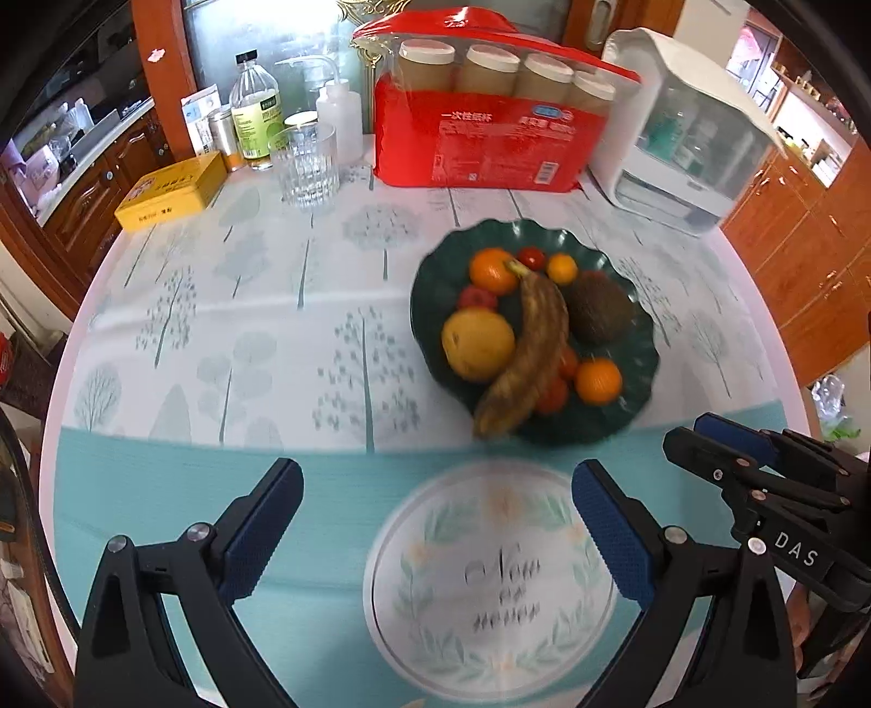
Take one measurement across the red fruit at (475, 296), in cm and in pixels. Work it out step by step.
Actual size ~ 3.3 cm
Edge pixels: (459, 296), (497, 298)
Size in the image = sqrt((497 - 459)**2 + (298 - 296)**2) = 38 px
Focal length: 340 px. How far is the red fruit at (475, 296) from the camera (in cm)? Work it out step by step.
Depth = focal length * actual size / size in the image = 340 * 3.3 / 38 = 29.5 cm
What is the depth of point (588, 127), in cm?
29.2
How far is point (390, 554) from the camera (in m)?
0.211
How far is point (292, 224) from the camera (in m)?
0.340
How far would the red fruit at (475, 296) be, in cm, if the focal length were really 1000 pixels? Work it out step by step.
Depth = focal length * actual size / size in the image = 1000 * 3.3 / 38 = 86.8 cm
